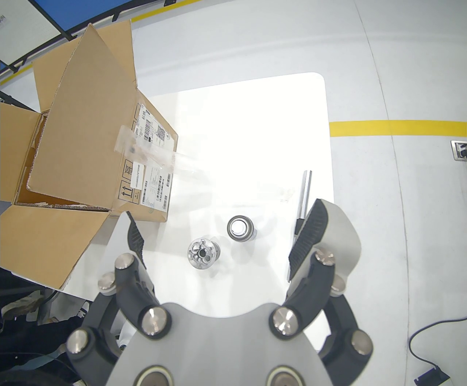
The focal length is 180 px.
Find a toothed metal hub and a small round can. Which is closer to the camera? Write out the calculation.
Toothed metal hub: at (202, 253), depth ~ 33.1 cm
Small round can: at (240, 228), depth ~ 27.4 cm
Comparison: 27.4 < 33.1
Answer: small round can
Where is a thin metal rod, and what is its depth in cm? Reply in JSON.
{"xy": [304, 195], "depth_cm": 36.0}
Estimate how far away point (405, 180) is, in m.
0.84
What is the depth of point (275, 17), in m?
1.29
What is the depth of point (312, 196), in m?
0.36
